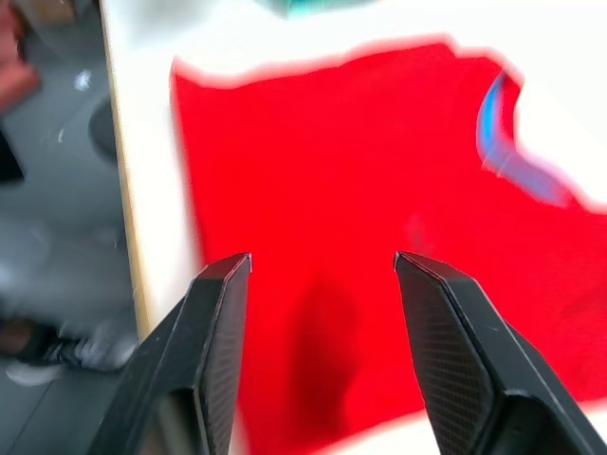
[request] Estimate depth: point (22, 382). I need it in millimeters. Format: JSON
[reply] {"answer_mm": 772}
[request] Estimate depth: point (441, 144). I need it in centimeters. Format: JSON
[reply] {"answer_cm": 21}
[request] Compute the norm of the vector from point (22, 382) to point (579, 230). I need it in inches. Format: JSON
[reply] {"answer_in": 39}
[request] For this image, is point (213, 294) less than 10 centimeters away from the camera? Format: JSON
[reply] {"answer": true}
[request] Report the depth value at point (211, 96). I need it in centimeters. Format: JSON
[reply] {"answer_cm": 23}
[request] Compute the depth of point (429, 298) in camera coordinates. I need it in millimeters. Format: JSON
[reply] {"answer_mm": 77}
